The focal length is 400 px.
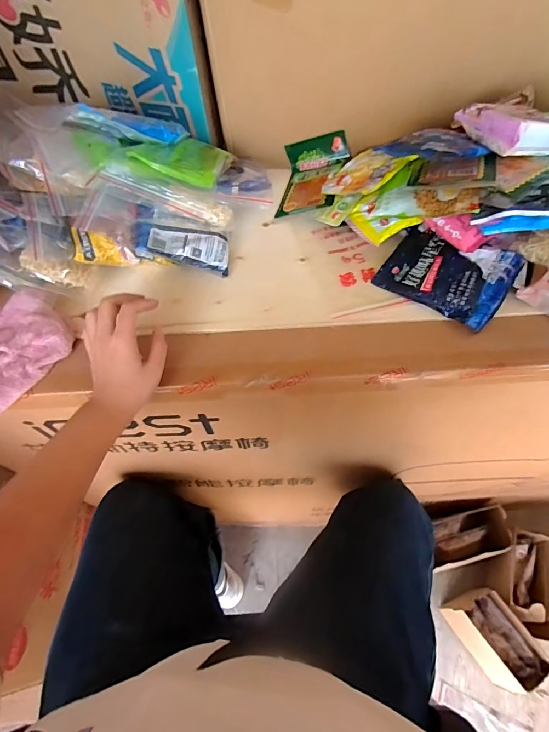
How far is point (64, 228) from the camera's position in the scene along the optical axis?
522 millimetres

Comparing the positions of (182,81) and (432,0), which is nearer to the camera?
(432,0)

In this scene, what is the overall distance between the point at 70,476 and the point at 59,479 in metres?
0.010

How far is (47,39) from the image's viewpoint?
53.1 centimetres

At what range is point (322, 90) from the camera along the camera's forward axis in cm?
56.0

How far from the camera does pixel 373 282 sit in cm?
52.9

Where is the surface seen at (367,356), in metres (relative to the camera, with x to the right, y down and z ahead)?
(0.108, -0.011, 0.464)

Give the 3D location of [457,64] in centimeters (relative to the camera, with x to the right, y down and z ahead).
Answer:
(23.7, -38.9, 51.6)

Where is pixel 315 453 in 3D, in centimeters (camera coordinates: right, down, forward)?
(7.5, 15.8, 72.2)

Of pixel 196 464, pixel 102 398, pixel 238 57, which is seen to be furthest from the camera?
pixel 196 464

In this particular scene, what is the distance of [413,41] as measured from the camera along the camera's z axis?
50.5 centimetres

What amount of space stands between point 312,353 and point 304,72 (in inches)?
15.30

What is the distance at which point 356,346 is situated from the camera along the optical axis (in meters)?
0.468

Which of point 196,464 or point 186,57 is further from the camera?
point 196,464

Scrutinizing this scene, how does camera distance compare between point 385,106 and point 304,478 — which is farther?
point 304,478

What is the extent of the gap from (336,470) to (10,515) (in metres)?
0.550

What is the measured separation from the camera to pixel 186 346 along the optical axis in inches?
19.60

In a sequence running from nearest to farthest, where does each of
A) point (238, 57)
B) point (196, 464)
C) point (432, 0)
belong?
point (432, 0), point (238, 57), point (196, 464)

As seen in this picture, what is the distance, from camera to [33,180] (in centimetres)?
54.2

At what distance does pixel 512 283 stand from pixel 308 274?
0.251 m

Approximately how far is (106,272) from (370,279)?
360 mm

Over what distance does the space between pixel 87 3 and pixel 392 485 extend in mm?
794

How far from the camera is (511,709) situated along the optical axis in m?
0.890
